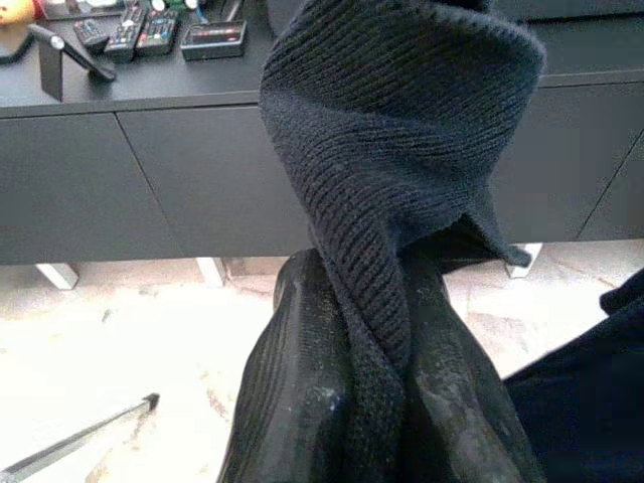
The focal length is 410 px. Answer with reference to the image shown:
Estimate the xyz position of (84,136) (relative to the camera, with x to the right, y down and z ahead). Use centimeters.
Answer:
(-33.3, -14.4, 55.5)

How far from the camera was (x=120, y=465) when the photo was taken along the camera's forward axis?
733 millimetres

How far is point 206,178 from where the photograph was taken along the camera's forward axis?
610 mm

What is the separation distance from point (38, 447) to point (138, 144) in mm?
625

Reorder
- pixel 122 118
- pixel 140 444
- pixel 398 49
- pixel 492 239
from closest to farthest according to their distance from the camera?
1. pixel 398 49
2. pixel 492 239
3. pixel 122 118
4. pixel 140 444

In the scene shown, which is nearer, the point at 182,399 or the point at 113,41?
the point at 113,41

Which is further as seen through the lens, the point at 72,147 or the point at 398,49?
the point at 72,147

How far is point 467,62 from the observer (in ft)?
0.214

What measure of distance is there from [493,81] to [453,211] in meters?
0.023

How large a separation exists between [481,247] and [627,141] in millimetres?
629

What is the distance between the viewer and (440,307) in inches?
2.65

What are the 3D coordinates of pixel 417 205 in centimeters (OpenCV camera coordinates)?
(1.5, -0.6, 6.8)

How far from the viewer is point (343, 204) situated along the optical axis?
2.46 inches

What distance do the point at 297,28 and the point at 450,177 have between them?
3.7 cm

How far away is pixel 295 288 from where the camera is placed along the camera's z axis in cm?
6.9

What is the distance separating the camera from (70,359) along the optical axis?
2.872 ft

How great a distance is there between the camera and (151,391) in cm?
81.9

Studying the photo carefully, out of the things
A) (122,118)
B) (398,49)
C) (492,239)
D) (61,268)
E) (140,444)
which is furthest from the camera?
(61,268)

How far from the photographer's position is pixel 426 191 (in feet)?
0.228

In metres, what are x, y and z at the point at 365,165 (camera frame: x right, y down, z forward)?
(0.006, -0.012, 0.065)

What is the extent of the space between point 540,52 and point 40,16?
0.947 m

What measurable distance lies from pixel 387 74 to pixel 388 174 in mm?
17

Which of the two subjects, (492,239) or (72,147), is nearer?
(492,239)
